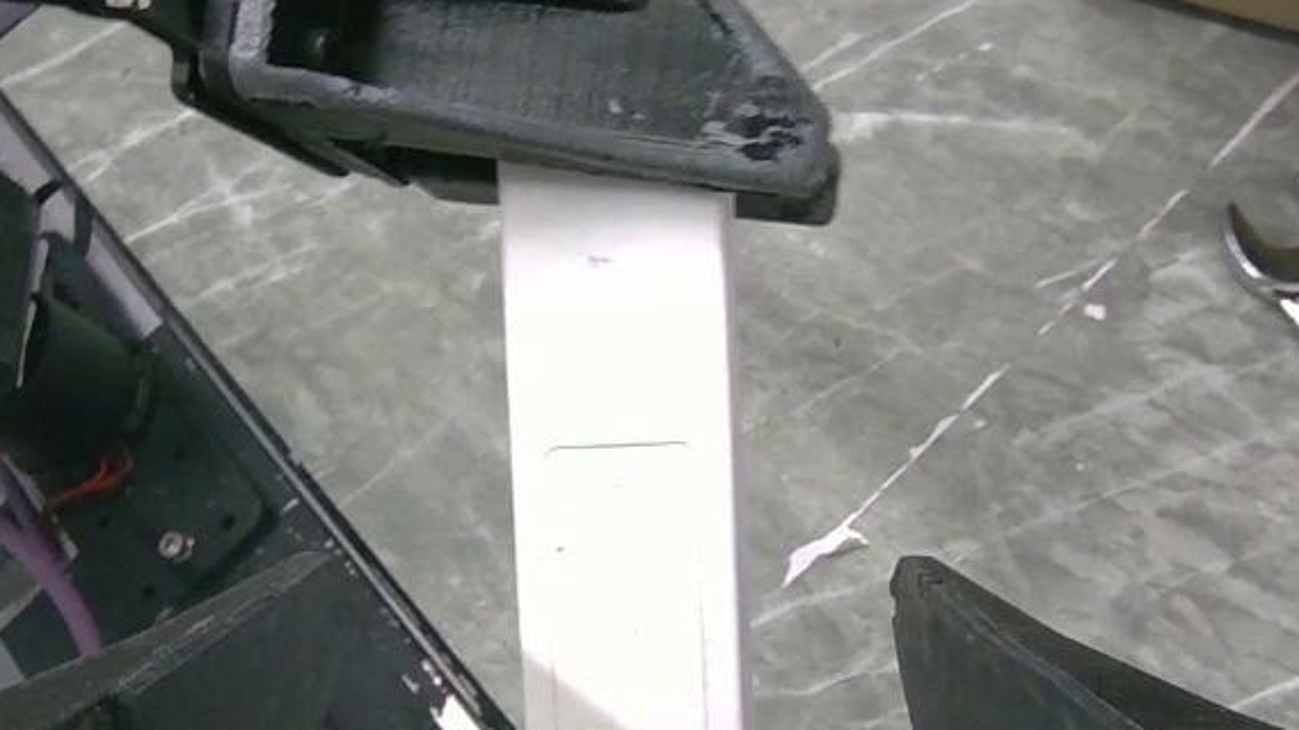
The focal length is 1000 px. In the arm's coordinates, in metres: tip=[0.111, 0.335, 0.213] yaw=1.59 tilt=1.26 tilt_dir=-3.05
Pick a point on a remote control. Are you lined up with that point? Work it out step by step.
Remote control: pixel (623, 525)
Going straight down, the gripper lands at: (614, 576)
Error right in the picture ≈ 0.002 m
Error up in the picture ≈ 0.008 m
Picture right, in the arm's axes = (cos(yaw), sin(yaw)) = (cos(1.59), sin(1.59)) = (-0.019, 1.000)
Picture up, in the arm's axes = (-sin(yaw), cos(yaw)) = (-1.000, -0.019)
Move = error right * picture right + error up * picture up = 0.002 * (-0.019, 1.000) + 0.008 * (-1.000, -0.019) = (-0.008, 0.002) m
Target = tip + move = (0.111, 0.335) + (-0.008, 0.002) = (0.103, 0.337) m
Length of the move = sqrt((-0.008)^2 + 0.002^2) = 0.008 m
Lined up (within 0.02 m)? 0.008 < 0.02, so yes
